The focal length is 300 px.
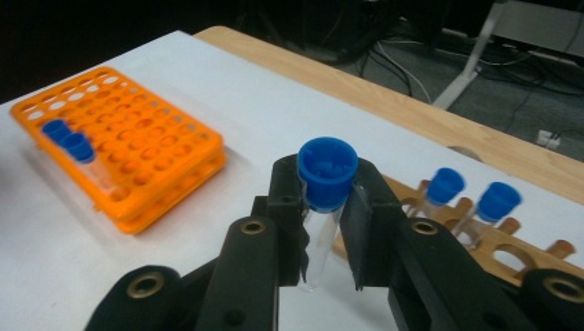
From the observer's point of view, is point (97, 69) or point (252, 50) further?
point (252, 50)

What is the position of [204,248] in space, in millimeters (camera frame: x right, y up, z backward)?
(-80, -77, -274)

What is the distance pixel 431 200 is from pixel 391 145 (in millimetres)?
195

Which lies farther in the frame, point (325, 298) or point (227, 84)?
point (227, 84)

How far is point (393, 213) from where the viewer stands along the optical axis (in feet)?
0.24

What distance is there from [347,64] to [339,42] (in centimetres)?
16.1

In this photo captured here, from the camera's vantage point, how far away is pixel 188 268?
262 millimetres

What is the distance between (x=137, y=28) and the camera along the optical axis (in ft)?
3.73

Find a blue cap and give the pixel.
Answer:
(327,171)

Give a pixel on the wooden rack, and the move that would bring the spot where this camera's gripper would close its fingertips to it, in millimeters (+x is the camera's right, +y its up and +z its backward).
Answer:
(529, 254), offset (130, -45, -60)

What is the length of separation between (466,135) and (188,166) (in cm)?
35.2

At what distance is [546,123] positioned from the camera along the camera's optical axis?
131.4 centimetres

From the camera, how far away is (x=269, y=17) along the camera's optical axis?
1534mm

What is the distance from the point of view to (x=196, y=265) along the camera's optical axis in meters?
0.26

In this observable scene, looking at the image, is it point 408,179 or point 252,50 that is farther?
point 252,50

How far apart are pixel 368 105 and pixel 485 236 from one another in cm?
29.5

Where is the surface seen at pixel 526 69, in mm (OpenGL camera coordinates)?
(1259, 510, -1588)

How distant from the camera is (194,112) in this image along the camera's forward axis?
41.1 cm

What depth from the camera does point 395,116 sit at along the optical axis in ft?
1.40
